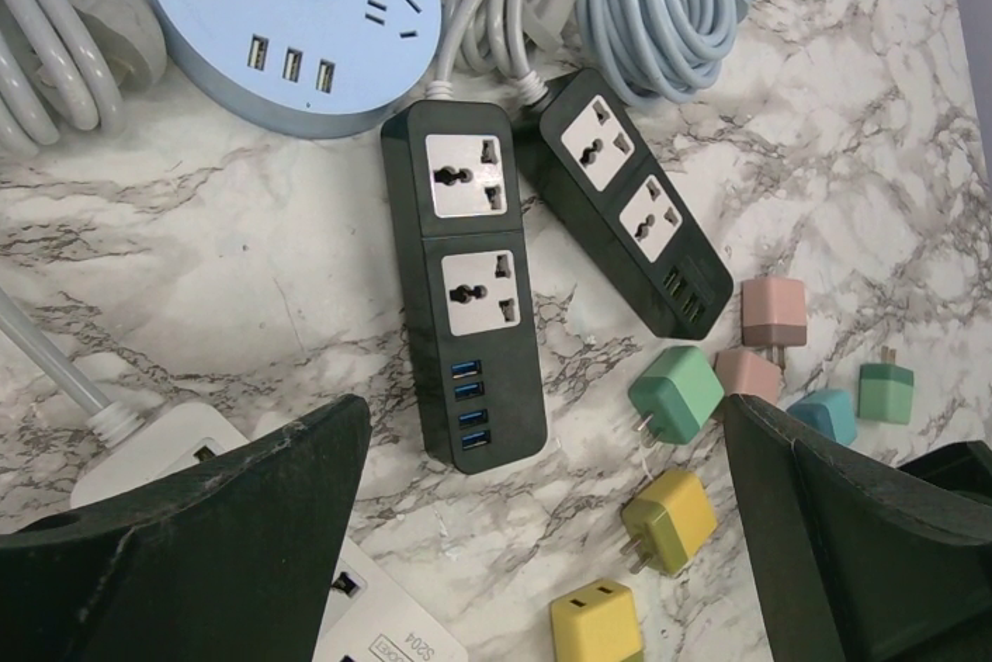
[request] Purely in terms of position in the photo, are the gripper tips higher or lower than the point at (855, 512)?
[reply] Higher
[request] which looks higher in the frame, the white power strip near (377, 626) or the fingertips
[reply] The fingertips
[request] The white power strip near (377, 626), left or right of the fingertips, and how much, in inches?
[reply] 2.8 in to the left
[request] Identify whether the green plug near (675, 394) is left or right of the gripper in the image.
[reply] Right
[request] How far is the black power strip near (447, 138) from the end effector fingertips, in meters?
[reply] 0.151 m
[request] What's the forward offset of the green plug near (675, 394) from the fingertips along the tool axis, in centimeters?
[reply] 11.1 cm
